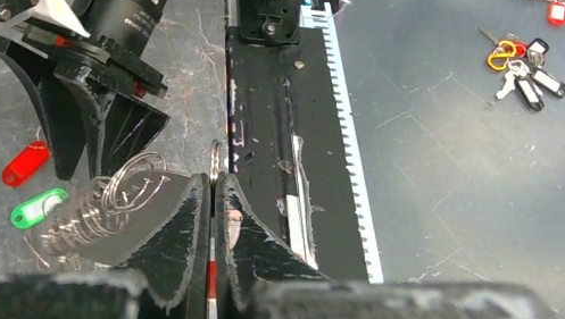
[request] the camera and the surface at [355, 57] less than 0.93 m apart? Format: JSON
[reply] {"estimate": true}
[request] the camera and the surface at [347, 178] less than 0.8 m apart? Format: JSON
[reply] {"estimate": true}
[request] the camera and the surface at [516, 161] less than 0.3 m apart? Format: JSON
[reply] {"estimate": false}
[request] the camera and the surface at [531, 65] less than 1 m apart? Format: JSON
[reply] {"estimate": true}
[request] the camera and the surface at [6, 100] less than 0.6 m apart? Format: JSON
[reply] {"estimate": true}
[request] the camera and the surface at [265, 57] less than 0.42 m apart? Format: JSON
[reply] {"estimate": false}
